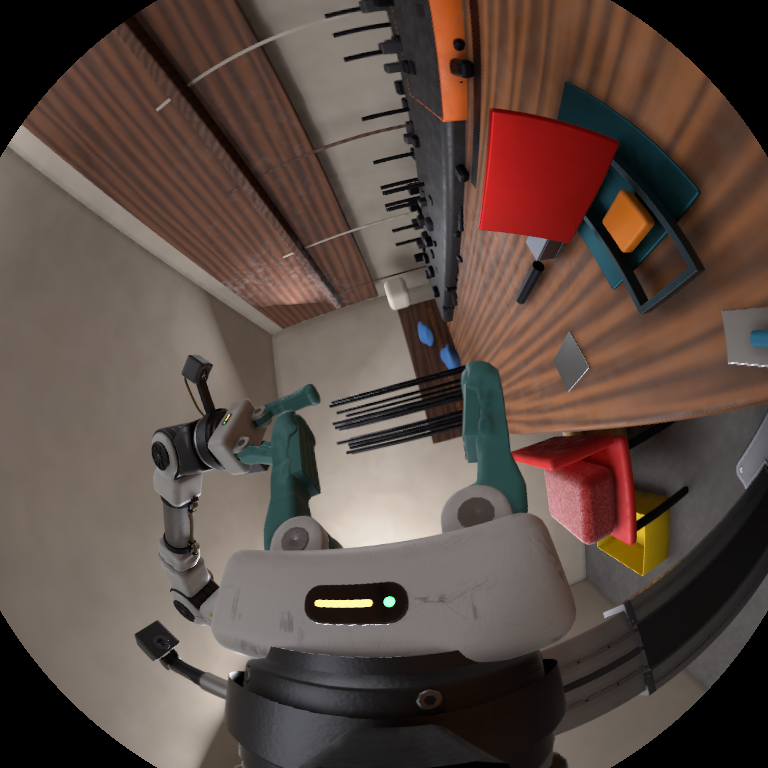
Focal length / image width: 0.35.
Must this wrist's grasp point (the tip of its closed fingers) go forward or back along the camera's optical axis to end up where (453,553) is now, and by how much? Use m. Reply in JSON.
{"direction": "back", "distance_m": 0.084}

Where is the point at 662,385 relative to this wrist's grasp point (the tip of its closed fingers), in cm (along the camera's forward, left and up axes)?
(8.0, -34.3, 0.8)

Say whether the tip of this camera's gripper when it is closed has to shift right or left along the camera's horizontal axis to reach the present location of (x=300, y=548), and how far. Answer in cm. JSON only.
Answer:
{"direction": "left", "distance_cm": 2.2}

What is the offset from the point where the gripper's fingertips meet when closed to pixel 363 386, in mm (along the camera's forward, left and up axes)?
(2262, 182, -12)

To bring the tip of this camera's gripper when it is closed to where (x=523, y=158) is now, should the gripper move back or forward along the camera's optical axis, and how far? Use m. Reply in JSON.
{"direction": "forward", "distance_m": 0.044}

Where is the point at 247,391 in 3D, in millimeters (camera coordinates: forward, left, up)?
(2041, 1136, -62)

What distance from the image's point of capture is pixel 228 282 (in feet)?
5.050

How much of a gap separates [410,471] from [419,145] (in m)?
2.159

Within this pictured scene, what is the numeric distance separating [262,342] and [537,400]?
2481 millimetres

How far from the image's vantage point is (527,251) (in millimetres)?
461

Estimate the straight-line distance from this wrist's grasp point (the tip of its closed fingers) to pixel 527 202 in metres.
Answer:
0.282

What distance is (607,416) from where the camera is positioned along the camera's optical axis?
34.0 cm

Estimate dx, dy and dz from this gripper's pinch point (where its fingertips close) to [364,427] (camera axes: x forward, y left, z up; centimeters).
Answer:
(218.7, 16.9, -36.8)

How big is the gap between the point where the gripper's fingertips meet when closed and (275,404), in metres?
0.192

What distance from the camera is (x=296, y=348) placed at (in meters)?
2.595

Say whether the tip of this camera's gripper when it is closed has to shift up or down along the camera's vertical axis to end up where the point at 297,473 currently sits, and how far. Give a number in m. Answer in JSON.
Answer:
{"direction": "down", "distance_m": 0.023}

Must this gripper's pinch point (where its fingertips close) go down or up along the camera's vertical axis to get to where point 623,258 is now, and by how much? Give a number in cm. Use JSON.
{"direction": "up", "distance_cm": 16.0}

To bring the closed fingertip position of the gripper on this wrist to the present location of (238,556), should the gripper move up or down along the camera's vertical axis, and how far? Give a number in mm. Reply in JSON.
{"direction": "down", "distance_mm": 31}

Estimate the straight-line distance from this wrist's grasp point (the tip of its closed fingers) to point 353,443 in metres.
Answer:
1.316

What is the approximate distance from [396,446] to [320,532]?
2.219 metres
